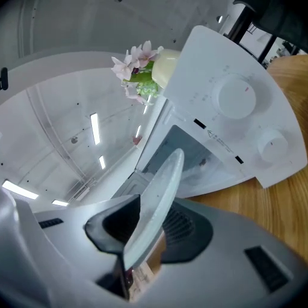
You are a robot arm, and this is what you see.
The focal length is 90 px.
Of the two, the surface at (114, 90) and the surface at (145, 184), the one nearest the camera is the surface at (145, 184).
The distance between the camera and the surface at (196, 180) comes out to 0.31 m.
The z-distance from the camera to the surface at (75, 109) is 1.78 m.
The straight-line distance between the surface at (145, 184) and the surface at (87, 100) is 2.81 m.
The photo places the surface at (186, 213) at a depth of 0.06 m.
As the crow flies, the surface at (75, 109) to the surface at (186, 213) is 2.94 m.
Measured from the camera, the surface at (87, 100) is 1.88 m away.
